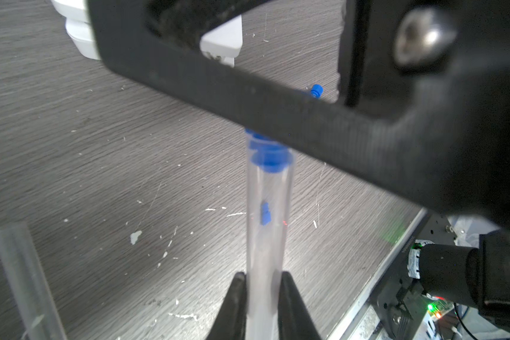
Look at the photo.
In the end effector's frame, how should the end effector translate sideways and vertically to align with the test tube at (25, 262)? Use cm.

16.3 centimeters to the left / 2.8 centimeters down

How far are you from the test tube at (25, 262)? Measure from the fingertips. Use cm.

about 16.9 centimeters

